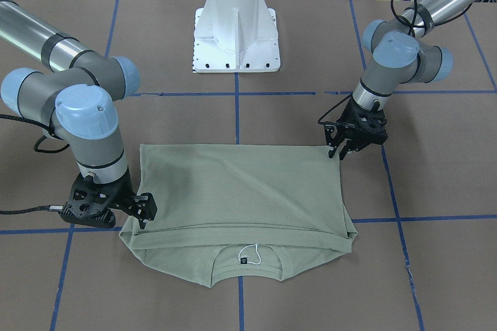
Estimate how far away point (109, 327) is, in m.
0.73
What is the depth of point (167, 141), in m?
0.93
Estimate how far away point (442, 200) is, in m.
0.88
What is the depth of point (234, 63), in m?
1.02
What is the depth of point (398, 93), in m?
1.02
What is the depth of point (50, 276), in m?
0.77
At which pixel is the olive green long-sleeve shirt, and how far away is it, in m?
(274, 211), 0.844 m
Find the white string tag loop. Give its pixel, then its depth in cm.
(243, 260), 79.0 cm
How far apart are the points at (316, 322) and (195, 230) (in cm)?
34.6
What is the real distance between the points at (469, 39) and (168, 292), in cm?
121.4
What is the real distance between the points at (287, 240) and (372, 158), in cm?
33.7
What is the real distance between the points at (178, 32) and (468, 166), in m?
0.95
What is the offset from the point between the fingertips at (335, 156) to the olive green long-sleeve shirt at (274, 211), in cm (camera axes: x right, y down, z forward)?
-16.3, 13.9, -6.3
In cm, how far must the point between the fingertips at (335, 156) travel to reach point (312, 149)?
6.2
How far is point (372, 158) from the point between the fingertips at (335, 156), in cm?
11.0
